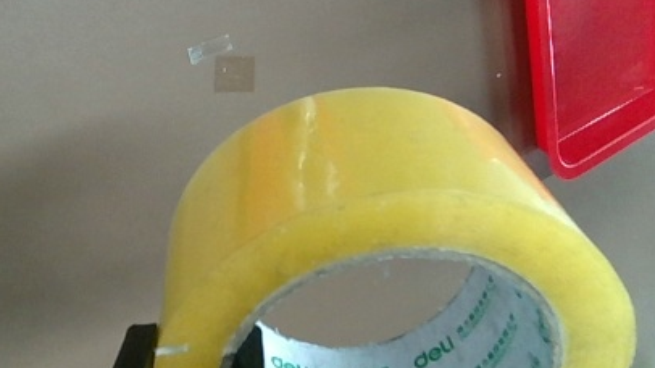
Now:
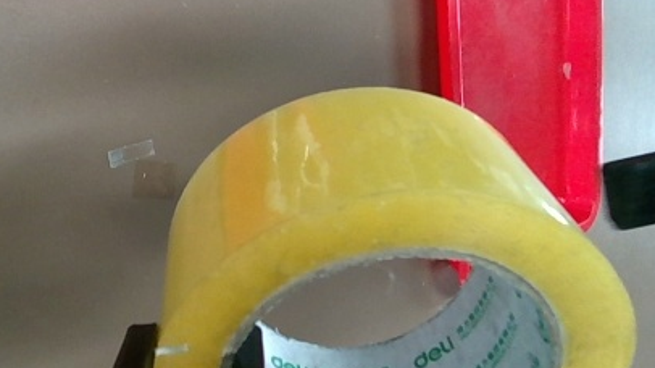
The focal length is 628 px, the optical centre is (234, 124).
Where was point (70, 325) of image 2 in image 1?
[168, 214]
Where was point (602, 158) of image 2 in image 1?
out of view
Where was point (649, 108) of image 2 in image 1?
out of view
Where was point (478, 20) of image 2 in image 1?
out of view
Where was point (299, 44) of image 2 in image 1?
out of view
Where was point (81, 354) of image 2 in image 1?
hidden
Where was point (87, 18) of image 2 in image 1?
out of view
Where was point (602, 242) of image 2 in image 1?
out of view
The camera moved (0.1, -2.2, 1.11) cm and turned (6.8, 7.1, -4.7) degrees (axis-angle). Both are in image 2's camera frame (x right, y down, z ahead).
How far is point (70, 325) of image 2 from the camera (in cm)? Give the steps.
Match in image 1: (168, 214)
Lens distortion: small
Without the rotation = (168, 214) rotated by (-6.8, -7.1, 4.7) degrees = (75, 285)
Shift in y = 285 - 325 = -40 px
Pixels from centre = 285 - 124 = 161 px
Depth = (focal length * move down - pixels from centre * move ahead) / shift = (628 * (-2.2) - 161 * 1.11) / (-40) = (-1381.6 - 178.71) / (-40) = -1560.31 / (-40) = 39.0 cm
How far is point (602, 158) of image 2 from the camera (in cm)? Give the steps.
Match in image 1: out of view, so can't triangulate
Depth: about 77.1 cm
